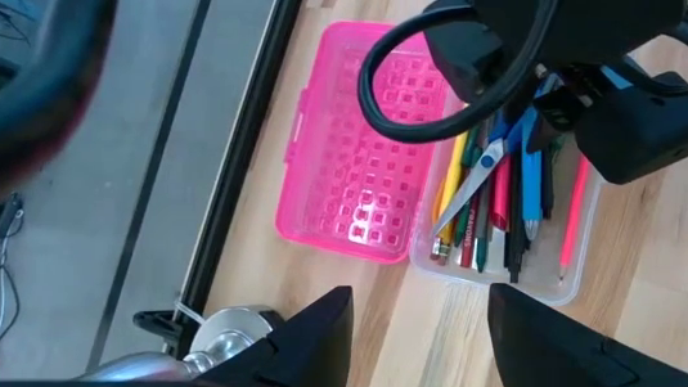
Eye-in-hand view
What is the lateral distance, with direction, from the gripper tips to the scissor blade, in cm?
7.0 cm to the right.
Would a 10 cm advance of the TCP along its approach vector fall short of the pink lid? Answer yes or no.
Yes.
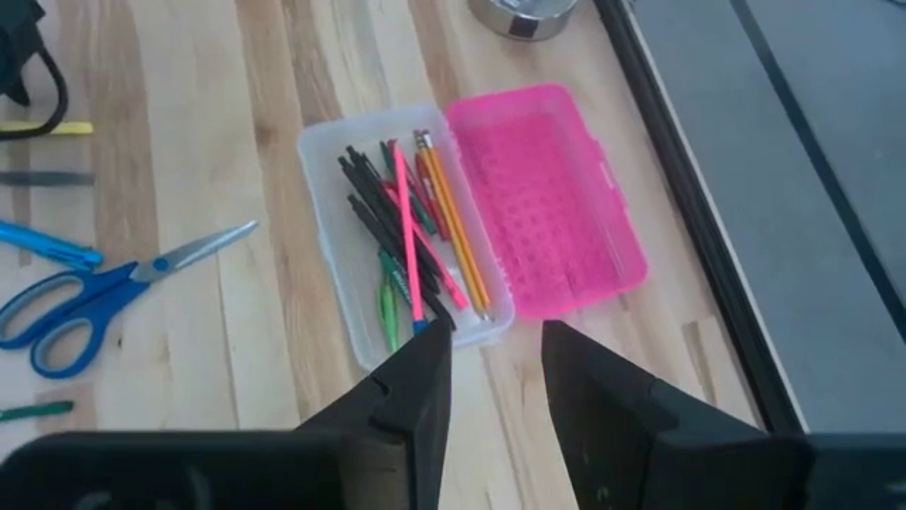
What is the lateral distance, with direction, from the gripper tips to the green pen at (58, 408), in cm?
29.5 cm to the left.
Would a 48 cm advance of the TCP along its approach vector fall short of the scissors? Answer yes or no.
No.
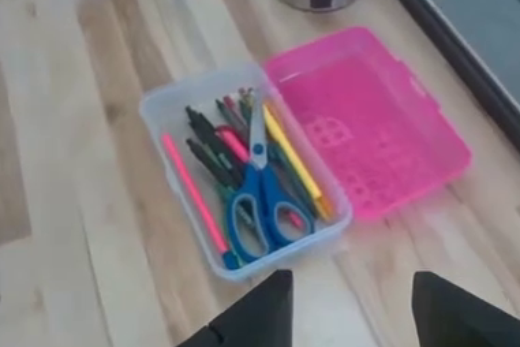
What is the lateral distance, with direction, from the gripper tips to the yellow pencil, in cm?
5.2 cm to the left.
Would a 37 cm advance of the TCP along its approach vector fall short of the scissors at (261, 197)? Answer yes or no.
No.
